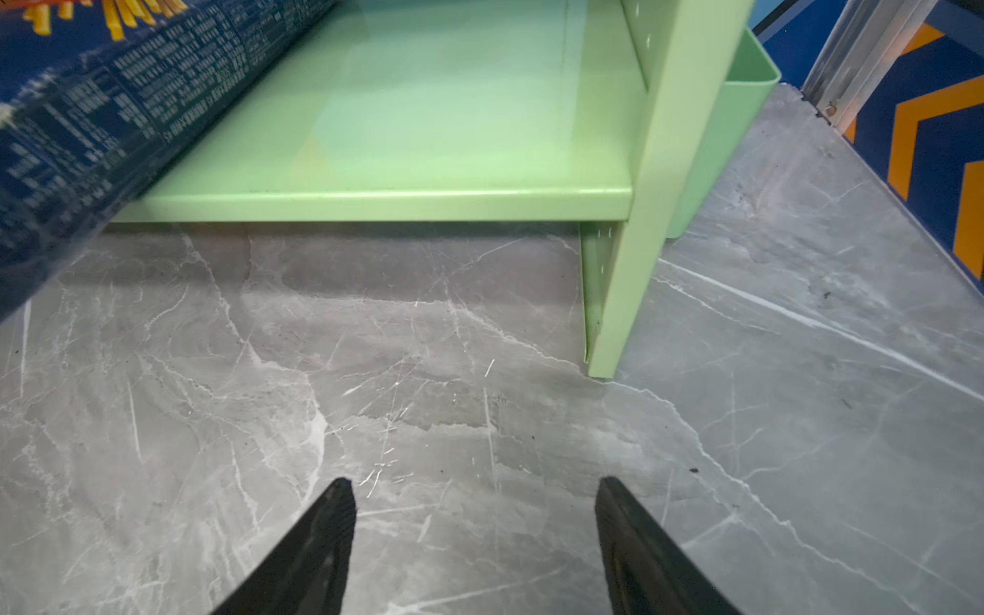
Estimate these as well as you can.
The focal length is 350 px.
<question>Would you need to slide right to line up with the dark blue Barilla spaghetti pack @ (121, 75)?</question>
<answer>no</answer>
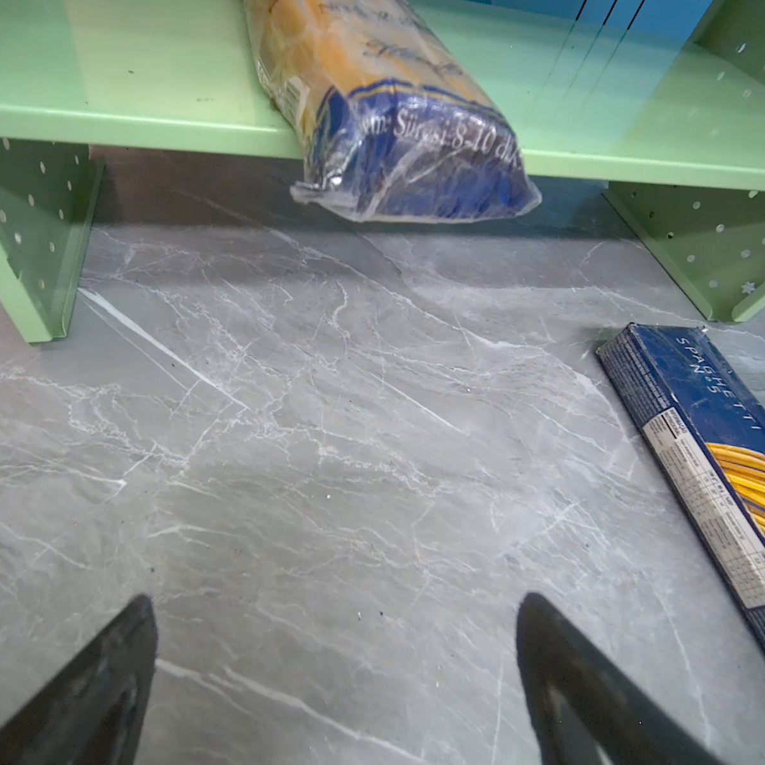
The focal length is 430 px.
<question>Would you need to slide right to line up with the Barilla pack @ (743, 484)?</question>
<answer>yes</answer>
